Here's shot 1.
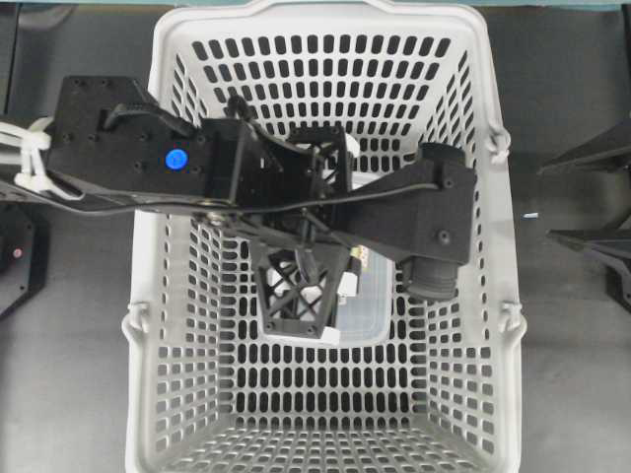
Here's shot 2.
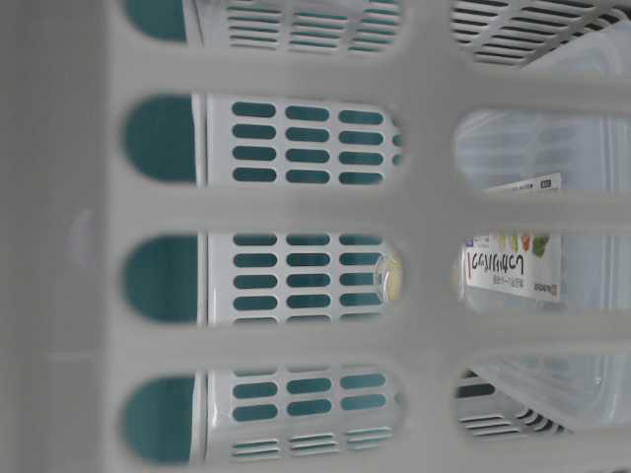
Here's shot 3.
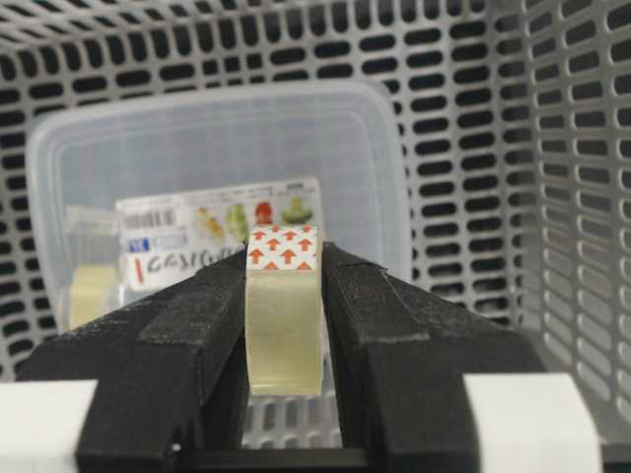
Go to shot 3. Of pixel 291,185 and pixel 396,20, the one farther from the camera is pixel 396,20.
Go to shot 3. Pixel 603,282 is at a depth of 36.5 centimetres.
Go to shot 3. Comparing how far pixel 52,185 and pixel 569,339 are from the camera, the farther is pixel 569,339.
